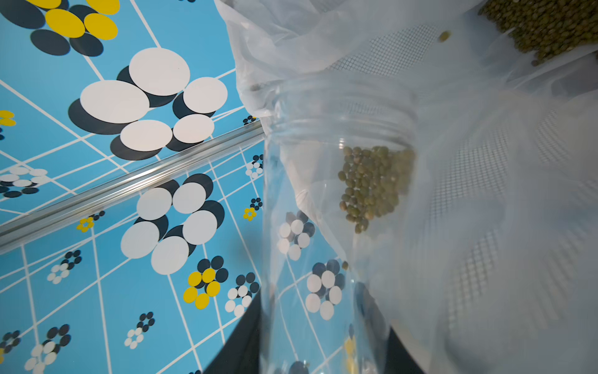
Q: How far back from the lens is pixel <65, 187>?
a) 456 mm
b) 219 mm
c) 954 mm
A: a
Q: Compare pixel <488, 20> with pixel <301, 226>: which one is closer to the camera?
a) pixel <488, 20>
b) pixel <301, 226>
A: b
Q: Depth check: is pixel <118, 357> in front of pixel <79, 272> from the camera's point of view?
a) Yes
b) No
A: a
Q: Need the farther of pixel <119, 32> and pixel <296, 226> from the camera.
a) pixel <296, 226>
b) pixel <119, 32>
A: b
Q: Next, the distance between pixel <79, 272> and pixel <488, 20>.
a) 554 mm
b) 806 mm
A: b
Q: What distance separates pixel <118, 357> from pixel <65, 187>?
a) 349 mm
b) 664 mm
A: a
